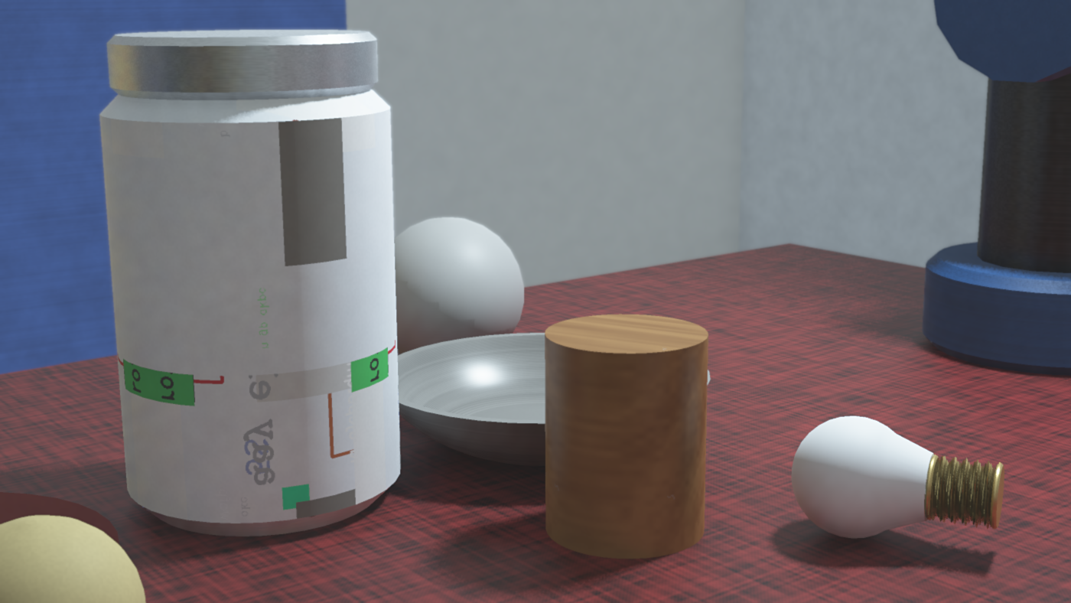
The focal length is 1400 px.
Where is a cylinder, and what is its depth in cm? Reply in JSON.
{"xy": [626, 435], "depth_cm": 34.1}
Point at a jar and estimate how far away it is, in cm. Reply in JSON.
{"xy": [252, 276], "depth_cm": 34.3}
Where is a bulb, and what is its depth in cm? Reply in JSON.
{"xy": [887, 481], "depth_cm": 34.4}
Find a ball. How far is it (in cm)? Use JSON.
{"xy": [454, 283], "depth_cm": 49.2}
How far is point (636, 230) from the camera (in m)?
4.405
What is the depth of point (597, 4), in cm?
417.2
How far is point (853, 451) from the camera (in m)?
0.346
